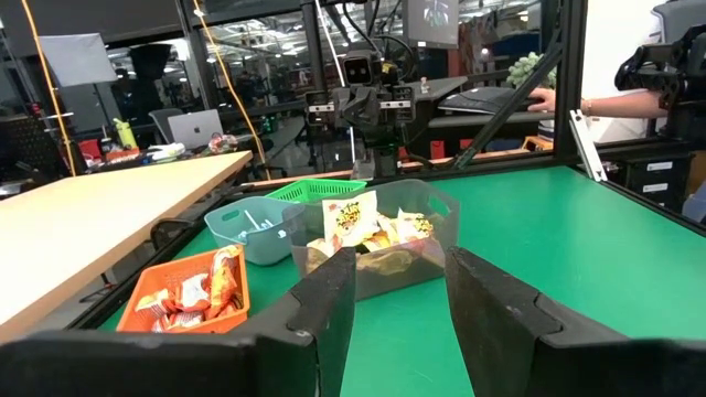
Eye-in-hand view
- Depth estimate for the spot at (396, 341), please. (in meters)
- It's roughly 0.331 m from the lens.
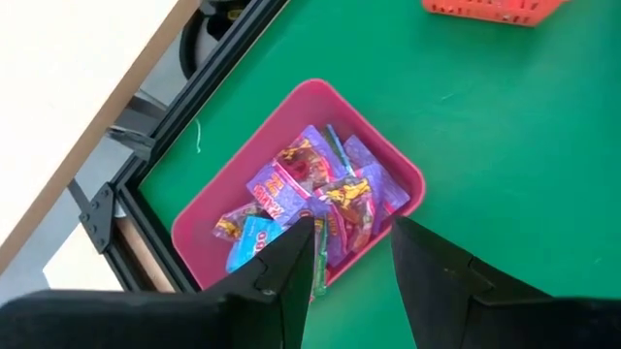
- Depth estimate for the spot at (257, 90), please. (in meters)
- It's roughly 0.338 m from the lens.
